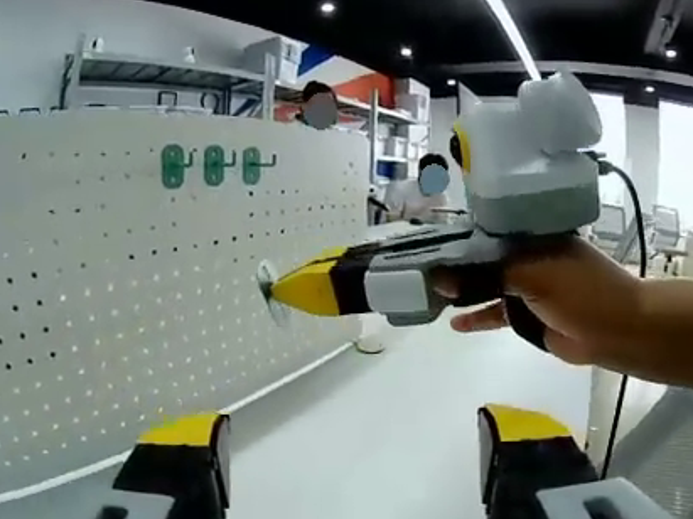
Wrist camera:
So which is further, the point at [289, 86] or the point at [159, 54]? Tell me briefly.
Looks like the point at [289, 86].
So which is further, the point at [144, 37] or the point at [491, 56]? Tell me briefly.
Looks like the point at [491, 56].
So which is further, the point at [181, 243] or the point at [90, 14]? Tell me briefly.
Looks like the point at [90, 14].
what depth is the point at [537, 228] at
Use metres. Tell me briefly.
0.15 meters or so.
